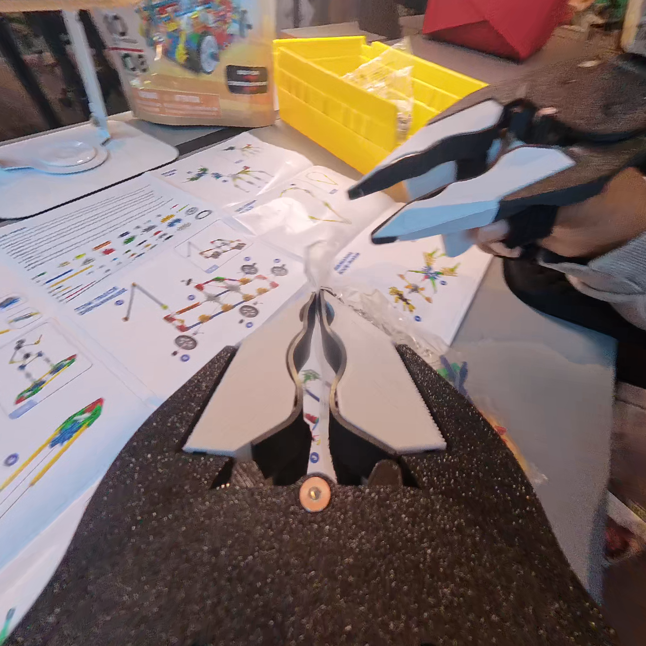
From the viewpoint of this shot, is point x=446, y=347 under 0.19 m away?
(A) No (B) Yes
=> (A) No
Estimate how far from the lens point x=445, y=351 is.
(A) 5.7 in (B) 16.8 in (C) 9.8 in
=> (C) 9.8 in
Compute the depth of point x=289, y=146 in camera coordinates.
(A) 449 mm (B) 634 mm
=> (A) 449 mm
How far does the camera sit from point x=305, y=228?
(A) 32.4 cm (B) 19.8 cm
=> (A) 32.4 cm
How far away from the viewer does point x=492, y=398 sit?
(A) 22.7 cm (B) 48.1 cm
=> (A) 22.7 cm
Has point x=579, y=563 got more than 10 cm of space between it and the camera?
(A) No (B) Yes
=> (B) Yes
